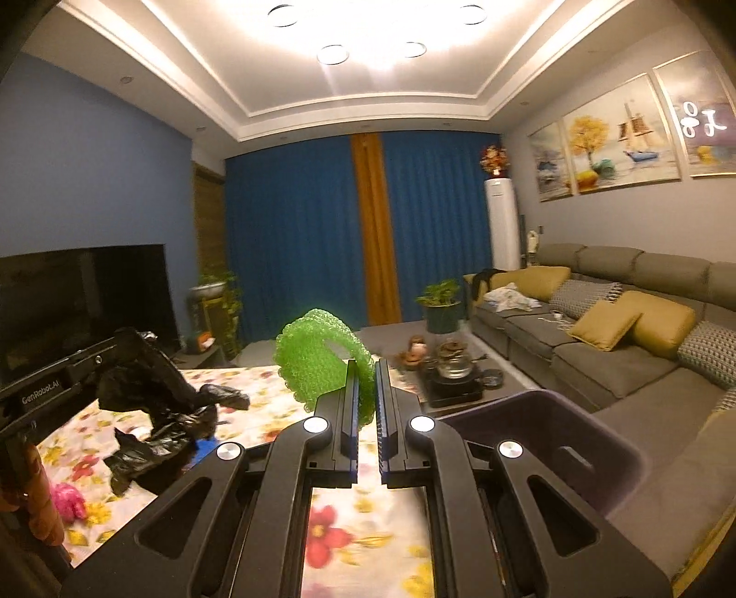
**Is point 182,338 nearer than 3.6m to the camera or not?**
Yes.

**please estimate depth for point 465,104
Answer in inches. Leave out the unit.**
99.6

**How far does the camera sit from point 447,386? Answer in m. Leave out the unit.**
0.994

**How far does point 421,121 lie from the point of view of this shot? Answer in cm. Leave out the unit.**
271.0

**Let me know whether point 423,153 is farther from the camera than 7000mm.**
No.

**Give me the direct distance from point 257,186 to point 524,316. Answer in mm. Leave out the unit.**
3105

